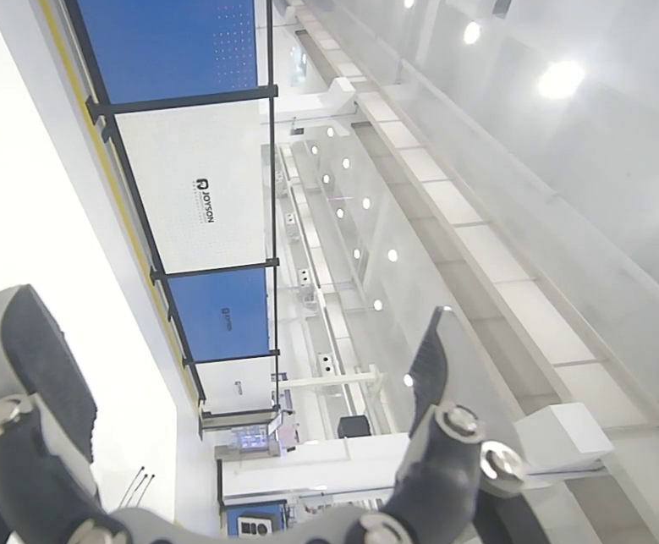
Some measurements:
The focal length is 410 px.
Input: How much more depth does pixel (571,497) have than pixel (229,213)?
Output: 0.94 m
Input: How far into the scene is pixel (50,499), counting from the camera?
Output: 0.06 m
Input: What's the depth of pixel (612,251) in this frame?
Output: 2.98 m
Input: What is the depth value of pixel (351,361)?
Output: 5.30 m
